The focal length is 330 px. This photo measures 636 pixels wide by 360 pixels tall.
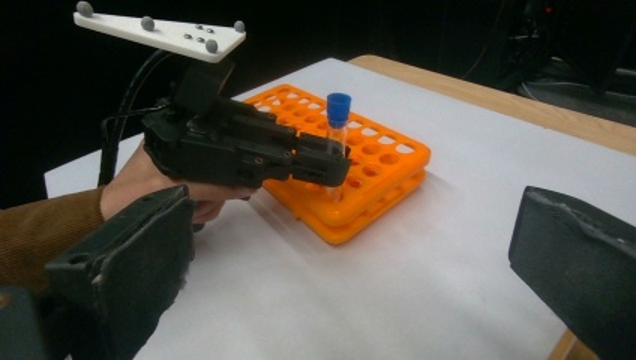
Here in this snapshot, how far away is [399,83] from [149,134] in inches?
16.22

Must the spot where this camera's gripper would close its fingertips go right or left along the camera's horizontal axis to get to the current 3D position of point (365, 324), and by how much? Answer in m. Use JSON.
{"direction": "right", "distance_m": 0.025}

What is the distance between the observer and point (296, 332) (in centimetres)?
23.1

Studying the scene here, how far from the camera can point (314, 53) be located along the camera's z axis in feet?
4.533

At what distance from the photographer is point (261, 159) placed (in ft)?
0.688

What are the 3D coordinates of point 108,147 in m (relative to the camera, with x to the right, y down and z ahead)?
(-0.149, -0.023, 0.231)

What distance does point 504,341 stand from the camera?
0.209 meters

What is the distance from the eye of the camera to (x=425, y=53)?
1.532m

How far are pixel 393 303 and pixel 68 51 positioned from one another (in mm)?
892

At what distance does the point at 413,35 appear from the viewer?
151.9cm

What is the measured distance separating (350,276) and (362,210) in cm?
5.3

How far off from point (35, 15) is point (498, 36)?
1.548 meters

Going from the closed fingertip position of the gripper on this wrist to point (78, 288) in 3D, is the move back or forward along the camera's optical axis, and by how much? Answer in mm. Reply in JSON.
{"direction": "back", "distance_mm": 58}

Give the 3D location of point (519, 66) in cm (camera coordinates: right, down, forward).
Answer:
(101.9, -56.8, 163.0)

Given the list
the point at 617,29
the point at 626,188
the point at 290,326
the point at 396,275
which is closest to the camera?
the point at 290,326

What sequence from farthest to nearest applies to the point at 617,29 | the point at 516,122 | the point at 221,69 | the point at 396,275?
the point at 617,29 > the point at 516,122 > the point at 396,275 > the point at 221,69

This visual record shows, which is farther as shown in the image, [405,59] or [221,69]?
[405,59]

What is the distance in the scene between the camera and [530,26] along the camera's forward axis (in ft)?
5.244

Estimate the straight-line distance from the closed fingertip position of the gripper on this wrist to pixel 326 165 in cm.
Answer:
11.9

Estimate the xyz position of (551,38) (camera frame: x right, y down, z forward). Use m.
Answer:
(1.207, -0.730, 1.670)

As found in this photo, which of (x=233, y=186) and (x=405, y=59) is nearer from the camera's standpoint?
(x=233, y=186)

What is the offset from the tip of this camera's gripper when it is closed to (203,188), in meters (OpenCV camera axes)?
(-0.085, -0.001, 0.106)

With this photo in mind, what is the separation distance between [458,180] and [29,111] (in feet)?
2.998

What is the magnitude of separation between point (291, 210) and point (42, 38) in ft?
2.554

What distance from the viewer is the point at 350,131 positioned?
1.099ft

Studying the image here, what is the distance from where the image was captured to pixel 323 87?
538 millimetres
